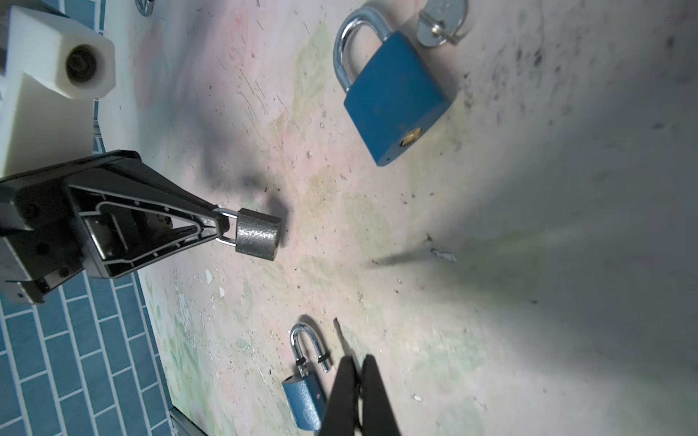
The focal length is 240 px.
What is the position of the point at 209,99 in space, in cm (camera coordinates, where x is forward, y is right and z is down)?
(23.0, -13.6, -11.3)

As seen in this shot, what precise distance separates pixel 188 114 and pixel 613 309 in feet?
1.16

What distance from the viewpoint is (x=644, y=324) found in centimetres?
7.7

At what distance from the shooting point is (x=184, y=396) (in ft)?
1.70

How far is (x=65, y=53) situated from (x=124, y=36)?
0.38 metres

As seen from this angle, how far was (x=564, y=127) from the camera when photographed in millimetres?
81

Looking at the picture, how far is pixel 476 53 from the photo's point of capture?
0.09 metres

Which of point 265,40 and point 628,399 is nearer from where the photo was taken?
point 628,399

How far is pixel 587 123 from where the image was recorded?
0.08 m

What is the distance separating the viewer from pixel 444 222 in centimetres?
11.1

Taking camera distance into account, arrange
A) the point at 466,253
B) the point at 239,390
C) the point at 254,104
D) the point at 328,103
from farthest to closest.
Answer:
the point at 239,390 > the point at 254,104 > the point at 328,103 > the point at 466,253

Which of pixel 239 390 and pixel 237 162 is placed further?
pixel 239 390

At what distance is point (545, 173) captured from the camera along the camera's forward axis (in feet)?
0.28

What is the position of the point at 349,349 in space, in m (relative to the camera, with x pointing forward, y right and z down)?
(0.164, -0.004, 0.076)

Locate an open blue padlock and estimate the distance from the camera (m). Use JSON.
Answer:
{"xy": [304, 396], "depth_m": 0.185}

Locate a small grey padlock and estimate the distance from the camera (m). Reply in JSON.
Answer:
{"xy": [259, 233], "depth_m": 0.160}

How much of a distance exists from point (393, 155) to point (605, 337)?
3.90 inches

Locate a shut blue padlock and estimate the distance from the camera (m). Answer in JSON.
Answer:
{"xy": [393, 109], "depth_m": 0.101}

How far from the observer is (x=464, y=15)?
9.2 centimetres

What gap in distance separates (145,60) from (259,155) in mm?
291
